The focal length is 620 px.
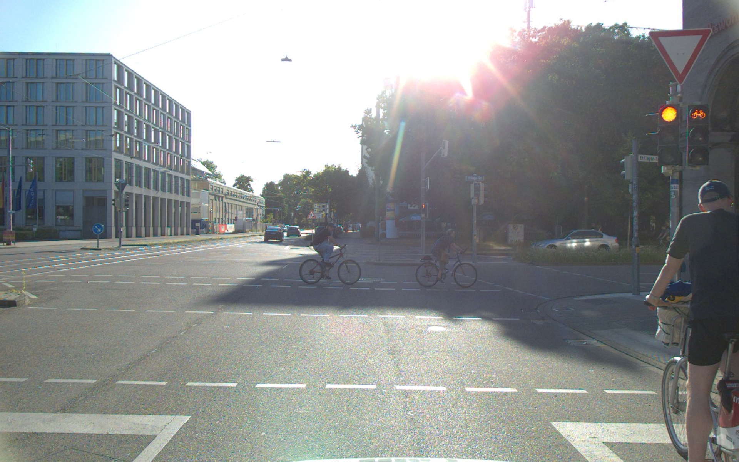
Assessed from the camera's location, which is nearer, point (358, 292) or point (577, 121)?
point (358, 292)

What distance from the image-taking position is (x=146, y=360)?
7.22 m

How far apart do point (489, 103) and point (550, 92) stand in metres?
4.31

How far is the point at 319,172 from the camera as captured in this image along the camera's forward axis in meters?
78.1

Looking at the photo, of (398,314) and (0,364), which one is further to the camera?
(398,314)

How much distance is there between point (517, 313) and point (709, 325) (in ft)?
27.8

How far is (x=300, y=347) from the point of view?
8220 mm

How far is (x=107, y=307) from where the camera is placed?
1154 centimetres

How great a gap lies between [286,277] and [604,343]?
455 inches

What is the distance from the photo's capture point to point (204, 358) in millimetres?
7413

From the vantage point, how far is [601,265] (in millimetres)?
23943

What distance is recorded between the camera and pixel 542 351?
832 centimetres

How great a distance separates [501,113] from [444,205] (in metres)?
8.57

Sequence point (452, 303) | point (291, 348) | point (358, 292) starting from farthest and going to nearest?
point (358, 292), point (452, 303), point (291, 348)

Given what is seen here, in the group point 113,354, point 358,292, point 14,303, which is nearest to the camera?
point 113,354

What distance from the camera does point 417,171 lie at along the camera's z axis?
150 ft

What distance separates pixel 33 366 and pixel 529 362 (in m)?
5.67

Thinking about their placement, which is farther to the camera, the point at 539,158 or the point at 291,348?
the point at 539,158

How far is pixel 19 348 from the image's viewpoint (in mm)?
7753

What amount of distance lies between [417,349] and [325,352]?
123cm

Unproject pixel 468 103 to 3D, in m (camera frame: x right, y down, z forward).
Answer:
(6.74, -8.49, 44.84)

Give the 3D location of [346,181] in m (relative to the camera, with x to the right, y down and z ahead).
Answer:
(-3.53, -5.39, 76.19)

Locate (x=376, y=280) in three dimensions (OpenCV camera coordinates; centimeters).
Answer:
(2, 152, 1859)
